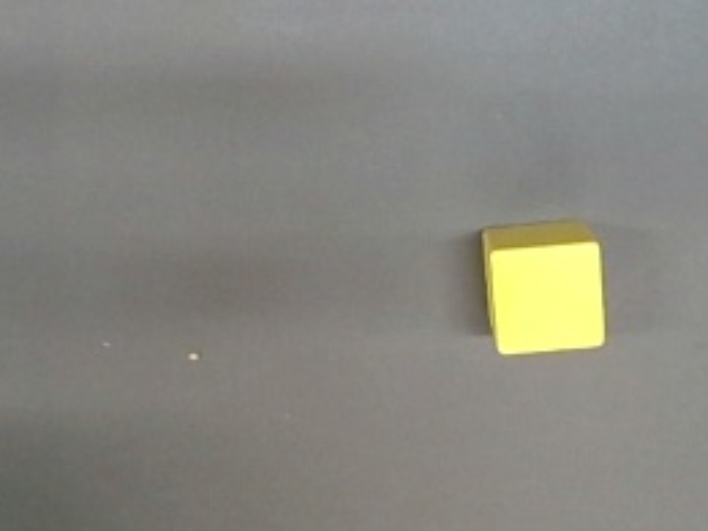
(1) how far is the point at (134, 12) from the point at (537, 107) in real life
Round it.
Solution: 0.20m
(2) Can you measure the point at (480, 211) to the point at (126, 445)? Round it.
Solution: 0.22m
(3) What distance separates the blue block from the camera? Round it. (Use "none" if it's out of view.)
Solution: none
